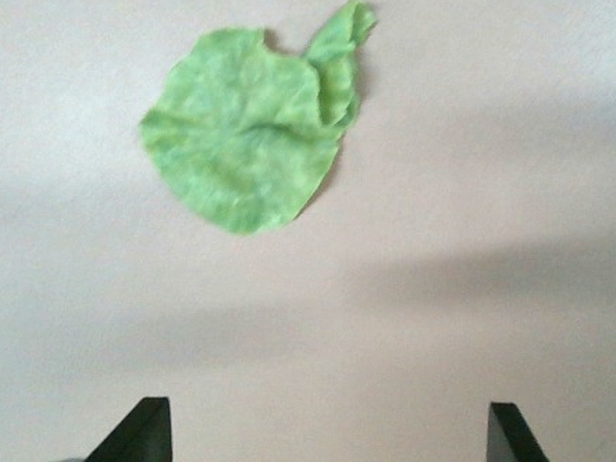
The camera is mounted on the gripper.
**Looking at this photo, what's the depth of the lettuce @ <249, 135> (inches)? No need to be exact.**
12 in

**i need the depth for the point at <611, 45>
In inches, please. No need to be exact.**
11 in

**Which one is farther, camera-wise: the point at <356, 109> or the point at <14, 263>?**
The point at <14, 263>

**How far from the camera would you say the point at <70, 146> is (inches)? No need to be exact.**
13 in

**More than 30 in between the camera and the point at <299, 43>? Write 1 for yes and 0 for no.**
0

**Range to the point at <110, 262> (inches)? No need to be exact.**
13 in

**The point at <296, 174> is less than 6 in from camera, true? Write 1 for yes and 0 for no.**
0

